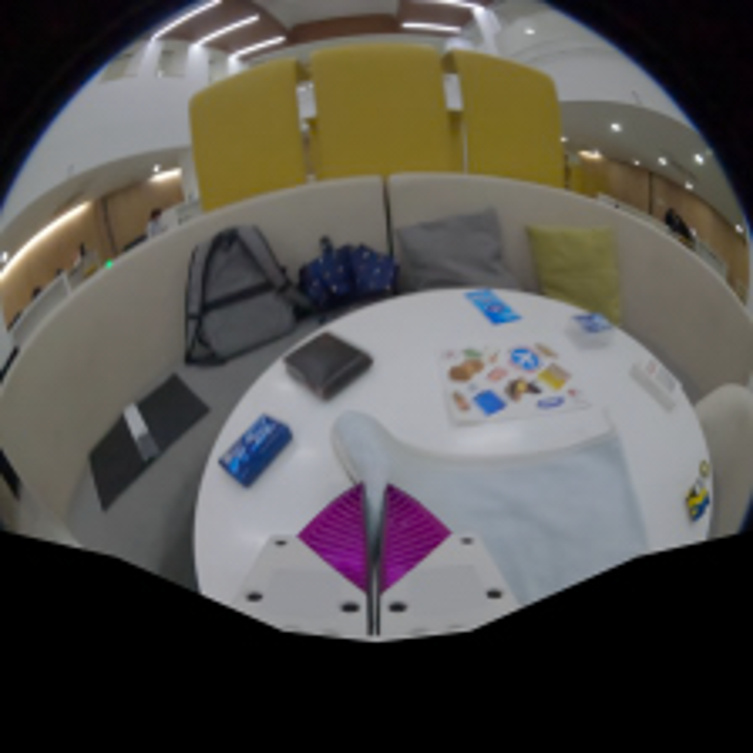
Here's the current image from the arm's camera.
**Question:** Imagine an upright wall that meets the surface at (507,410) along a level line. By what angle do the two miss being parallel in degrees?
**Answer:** 90

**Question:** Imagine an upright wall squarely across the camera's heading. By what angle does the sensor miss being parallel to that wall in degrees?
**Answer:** 42

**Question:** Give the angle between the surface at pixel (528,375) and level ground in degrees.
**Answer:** 0

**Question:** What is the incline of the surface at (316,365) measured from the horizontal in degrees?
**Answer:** 3

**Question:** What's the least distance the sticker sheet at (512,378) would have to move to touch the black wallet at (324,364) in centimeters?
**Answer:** 10

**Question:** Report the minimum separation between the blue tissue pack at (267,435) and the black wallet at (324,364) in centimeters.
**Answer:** 7

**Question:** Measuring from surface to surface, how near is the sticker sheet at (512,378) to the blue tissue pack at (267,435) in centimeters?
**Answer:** 20

